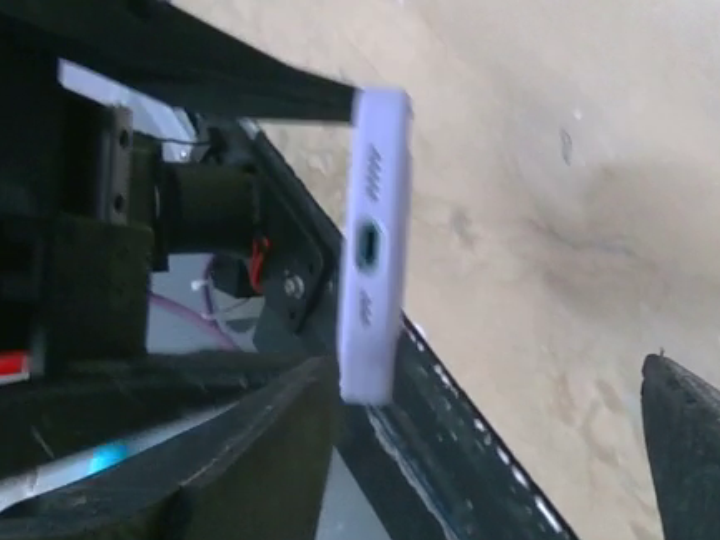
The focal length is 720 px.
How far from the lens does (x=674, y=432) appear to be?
114 millimetres

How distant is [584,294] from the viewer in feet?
1.016

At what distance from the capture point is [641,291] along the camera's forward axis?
0.936ft

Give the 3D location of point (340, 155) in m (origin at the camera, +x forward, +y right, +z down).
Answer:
(0.459, -0.010, -0.071)

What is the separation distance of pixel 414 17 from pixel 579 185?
0.145 metres

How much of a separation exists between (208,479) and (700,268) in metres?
0.231

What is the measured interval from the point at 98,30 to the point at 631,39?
205 mm

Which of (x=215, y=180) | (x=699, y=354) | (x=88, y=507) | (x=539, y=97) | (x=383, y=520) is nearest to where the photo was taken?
(x=88, y=507)

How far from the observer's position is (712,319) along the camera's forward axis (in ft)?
0.852

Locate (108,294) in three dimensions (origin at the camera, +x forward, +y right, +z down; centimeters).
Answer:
(22.0, -6.9, 0.7)

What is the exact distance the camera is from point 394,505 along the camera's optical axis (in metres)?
0.421

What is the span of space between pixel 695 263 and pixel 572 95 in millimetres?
94

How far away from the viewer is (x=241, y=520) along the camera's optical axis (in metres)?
0.096

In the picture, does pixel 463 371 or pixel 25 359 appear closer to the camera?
pixel 25 359

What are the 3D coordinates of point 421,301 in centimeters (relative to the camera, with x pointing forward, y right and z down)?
(40.3, 3.5, 1.8)

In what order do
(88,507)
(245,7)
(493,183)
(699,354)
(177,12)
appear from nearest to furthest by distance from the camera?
(88,507) < (177,12) < (699,354) < (493,183) < (245,7)

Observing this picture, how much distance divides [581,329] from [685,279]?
0.058 meters

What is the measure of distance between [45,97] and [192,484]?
13.3 cm

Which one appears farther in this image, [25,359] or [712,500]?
[25,359]

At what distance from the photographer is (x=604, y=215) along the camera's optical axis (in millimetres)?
298

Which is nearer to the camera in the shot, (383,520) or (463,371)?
(463,371)

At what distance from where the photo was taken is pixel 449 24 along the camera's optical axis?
37.1 centimetres

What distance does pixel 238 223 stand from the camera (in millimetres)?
506
